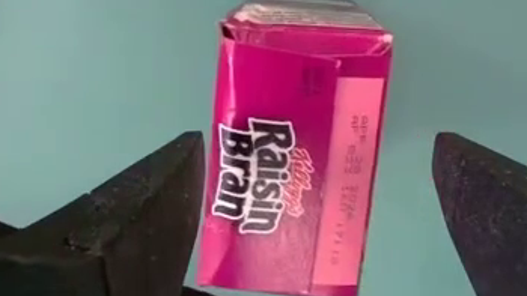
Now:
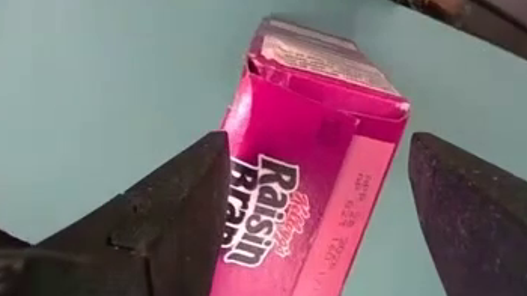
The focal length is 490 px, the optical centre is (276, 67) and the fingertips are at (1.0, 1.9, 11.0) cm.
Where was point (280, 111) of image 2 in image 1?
[261, 71]
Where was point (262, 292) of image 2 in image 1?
[286, 256]
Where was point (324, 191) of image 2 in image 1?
[322, 142]
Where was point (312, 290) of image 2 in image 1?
[335, 244]
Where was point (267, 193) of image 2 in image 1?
[266, 155]
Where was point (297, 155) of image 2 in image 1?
[287, 111]
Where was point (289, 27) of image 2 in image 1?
out of view
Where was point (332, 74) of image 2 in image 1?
[309, 23]
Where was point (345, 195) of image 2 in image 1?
[345, 141]
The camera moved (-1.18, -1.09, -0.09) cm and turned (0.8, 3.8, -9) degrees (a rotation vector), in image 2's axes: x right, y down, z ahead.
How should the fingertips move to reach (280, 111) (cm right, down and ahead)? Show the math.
Same point in image 1: (261, 71)
Lens distortion: small
Corrected for the turn = (261, 71) rotated by (-0.8, -3.8, 9) degrees = (228, 73)
Shift in x = 228 - 280 = -52 px
Pixels from centre = 228 - 276 = -48 px
Depth = (focal length * move right - pixels from centre * move ahead) / shift = (490 * (-1.18) - (-48) * (-0.09)) / (-52) = (-578.2 - 4.32) / (-52) = -582.52 / (-52) = 11.2 cm
Right of the camera = (x - centre x) * depth / focal length = (280 - 276) * 11.2 / 490 = 0.1 cm
Down from the camera = (y - centre y) * depth / focal length = (111 - 67) * 11.2 / 490 = 1.0 cm
Offset = (right, down, depth) - fingertips = (0.1, 1.0, 11.2) - (1.0, 1.9, 11.0) = (-0.9, -0.9, 0.2) cm
Would closing now pinch that exact spot? maybe
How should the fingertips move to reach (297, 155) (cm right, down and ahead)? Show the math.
Same point in image 1: (287, 111)
Lens distortion: small
Corrected for the turn = (287, 111) rotated by (-0.8, -3.8, 9) degrees = (247, 117)
Shift in x = 247 - 297 = -50 px
Pixels from centre = 247 - 276 = -29 px
Depth = (focal length * move right - pixels from centre * move ahead) / shift = (490 * (-1.18) - (-29) * (-0.09)) / (-50) = (-578.2 - 2.61) / (-50) = -580.81 / (-50) = 11.6 cm
Right of the camera = (x - centre x) * depth / focal length = (297 - 276) * 11.6 / 490 = 0.5 cm
Down from the camera = (y - centre y) * depth / focal length = (155 - 67) * 11.6 / 490 = 2.1 cm
Offset = (right, down, depth) - fingertips = (0.5, 2.1, 11.6) - (1.0, 1.9, 11.0) = (-0.5, 0.2, 0.6) cm
Would closing now pinch that exact spot? maybe
